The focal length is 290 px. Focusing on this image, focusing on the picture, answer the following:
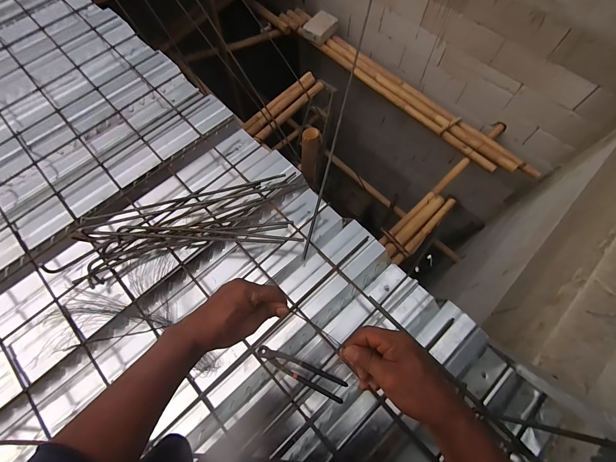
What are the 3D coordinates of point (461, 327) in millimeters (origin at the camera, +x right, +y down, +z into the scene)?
(394, 247, 757)

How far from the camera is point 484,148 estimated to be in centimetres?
240.5

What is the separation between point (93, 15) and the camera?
134.1 cm

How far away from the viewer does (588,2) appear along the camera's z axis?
172.7 centimetres

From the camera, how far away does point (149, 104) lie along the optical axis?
45.65 inches

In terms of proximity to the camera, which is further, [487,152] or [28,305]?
[487,152]

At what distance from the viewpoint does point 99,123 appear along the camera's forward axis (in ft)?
3.635

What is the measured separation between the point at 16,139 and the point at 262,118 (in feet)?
5.522

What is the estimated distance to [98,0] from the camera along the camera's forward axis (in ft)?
6.340

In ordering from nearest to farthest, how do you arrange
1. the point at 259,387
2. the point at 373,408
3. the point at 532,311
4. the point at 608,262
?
the point at 373,408, the point at 259,387, the point at 608,262, the point at 532,311

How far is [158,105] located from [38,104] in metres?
0.490

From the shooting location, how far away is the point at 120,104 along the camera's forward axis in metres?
1.136

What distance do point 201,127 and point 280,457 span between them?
103.3cm

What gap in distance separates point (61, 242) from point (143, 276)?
0.333 metres

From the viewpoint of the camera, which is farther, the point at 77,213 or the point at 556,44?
the point at 556,44

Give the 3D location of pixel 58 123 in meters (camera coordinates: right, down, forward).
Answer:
(-0.908, -0.393, 1.074)

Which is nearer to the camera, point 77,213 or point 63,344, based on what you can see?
point 63,344

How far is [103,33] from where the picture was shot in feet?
4.143

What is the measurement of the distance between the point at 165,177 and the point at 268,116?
63.88 inches

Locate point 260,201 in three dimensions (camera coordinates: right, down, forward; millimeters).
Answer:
(-148, -91, 921)

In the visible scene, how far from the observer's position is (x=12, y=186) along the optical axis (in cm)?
103.2

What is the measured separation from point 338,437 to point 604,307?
828mm

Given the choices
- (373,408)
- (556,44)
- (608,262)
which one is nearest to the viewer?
(373,408)
